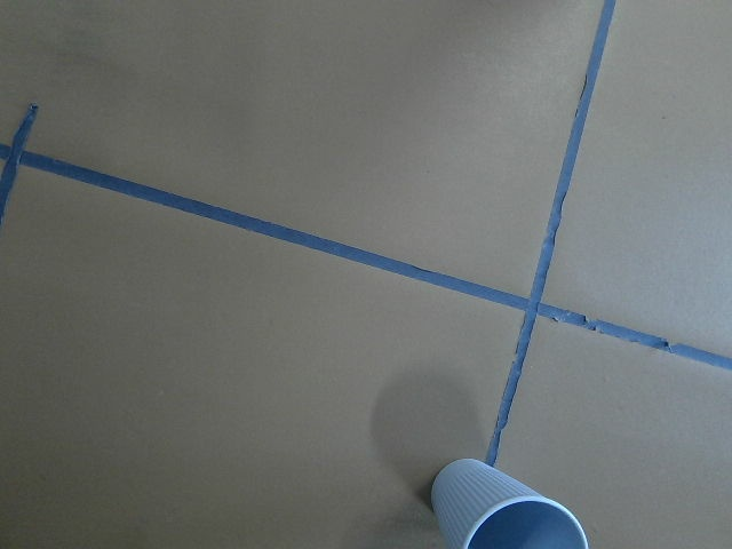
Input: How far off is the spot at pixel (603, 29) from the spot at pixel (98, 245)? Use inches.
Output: About 17.1 in.
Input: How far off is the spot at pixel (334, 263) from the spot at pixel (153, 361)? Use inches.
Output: About 5.9 in.
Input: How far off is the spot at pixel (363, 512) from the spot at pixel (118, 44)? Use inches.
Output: About 15.4 in.
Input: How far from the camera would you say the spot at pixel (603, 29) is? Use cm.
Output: About 44.3 cm.
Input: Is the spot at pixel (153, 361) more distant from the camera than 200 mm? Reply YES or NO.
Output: YES.
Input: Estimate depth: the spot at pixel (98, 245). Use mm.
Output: About 379 mm.
